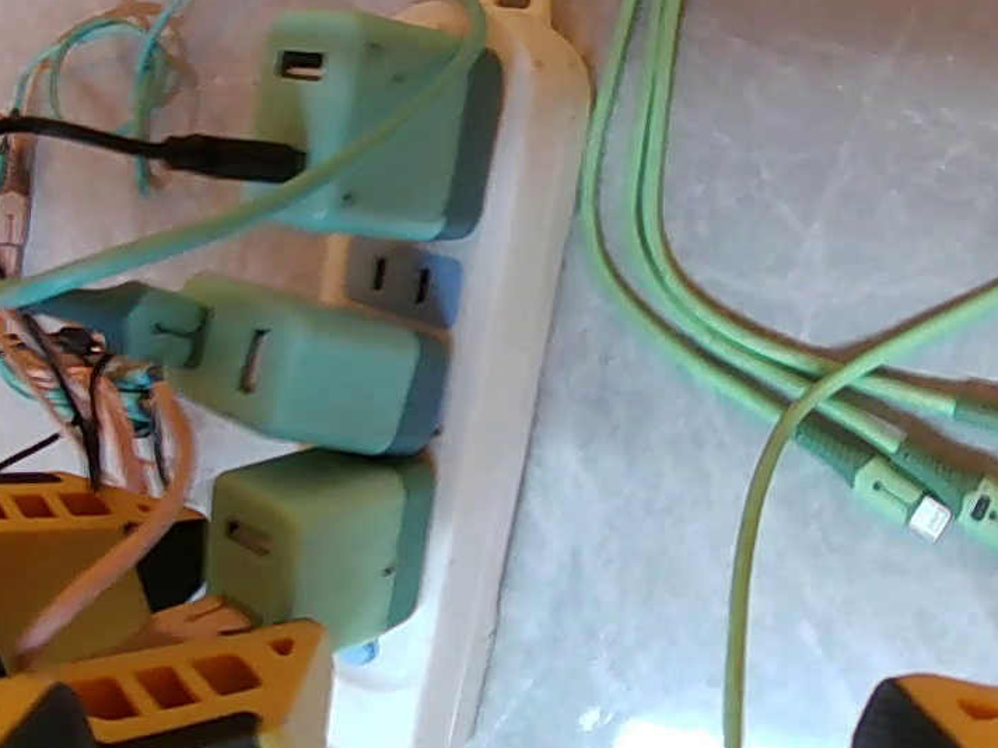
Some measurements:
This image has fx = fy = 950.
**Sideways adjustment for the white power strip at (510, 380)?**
Right: 0.5 inches.

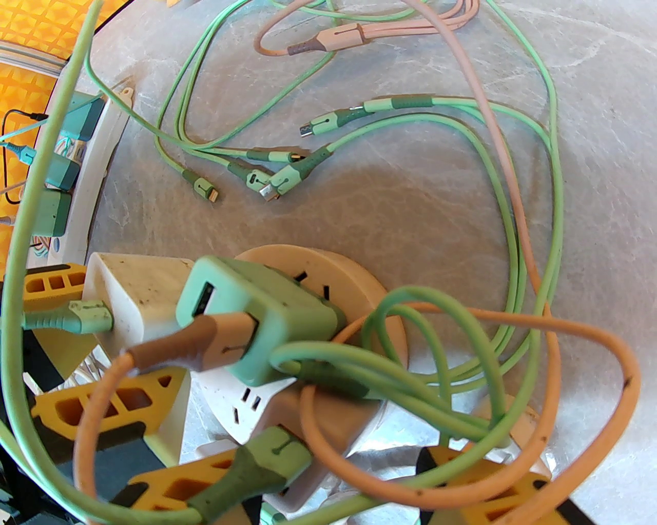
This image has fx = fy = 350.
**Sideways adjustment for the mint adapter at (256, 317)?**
Left: 0.8 inches.

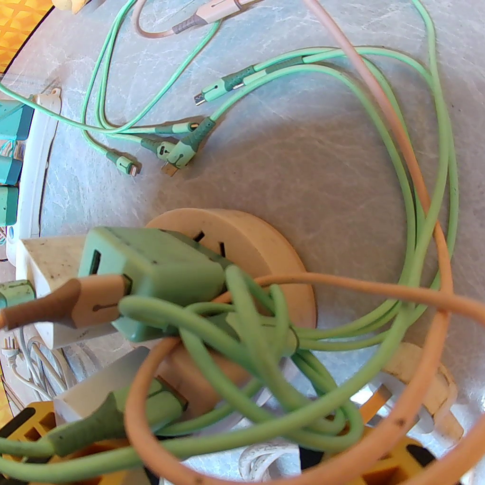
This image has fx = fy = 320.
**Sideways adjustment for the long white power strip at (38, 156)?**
Left: 7.4 inches.

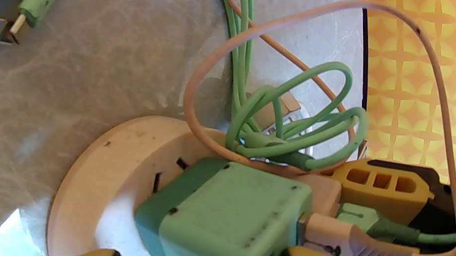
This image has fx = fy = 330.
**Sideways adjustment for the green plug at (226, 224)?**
Right: 0.6 inches.

